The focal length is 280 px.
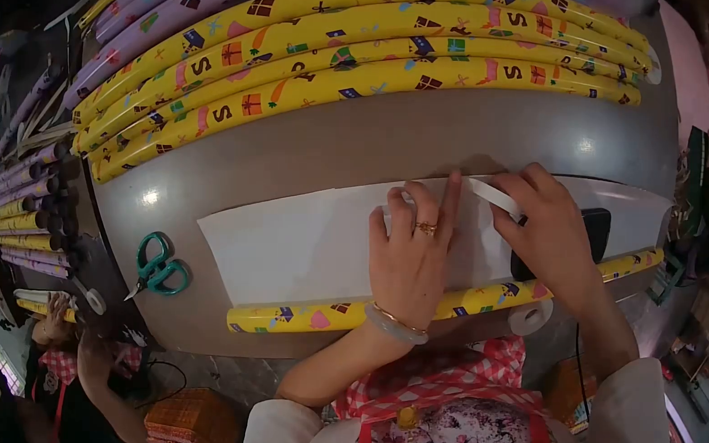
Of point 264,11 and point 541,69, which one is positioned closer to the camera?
point 264,11

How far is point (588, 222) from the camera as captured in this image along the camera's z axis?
25.8cm

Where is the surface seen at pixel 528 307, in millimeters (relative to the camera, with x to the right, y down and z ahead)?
(231, 111, 303)

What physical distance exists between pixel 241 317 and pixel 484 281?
0.29 meters

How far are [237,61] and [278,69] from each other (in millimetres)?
38

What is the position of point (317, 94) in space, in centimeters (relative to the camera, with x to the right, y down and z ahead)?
(-3.1, -10.6, 21.3)

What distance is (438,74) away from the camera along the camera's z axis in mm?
201

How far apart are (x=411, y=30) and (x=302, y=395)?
36.5 cm

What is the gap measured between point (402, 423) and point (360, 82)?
28.6 cm

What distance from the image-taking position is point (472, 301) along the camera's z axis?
10.95 inches

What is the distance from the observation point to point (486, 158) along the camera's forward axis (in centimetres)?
25.6

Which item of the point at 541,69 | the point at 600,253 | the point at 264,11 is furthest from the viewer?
the point at 600,253

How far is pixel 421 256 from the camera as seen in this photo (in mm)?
227

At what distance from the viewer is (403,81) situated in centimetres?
20.6

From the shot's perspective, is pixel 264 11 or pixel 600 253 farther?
pixel 600 253

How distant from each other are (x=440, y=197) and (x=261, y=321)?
236mm

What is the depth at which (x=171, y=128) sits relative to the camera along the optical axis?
0.720 ft

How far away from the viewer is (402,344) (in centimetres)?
22.7

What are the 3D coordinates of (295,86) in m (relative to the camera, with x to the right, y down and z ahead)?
(-0.049, -0.112, 0.208)

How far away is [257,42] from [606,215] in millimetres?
431

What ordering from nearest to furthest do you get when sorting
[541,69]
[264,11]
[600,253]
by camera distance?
[264,11] → [541,69] → [600,253]

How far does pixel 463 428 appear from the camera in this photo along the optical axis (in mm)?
195
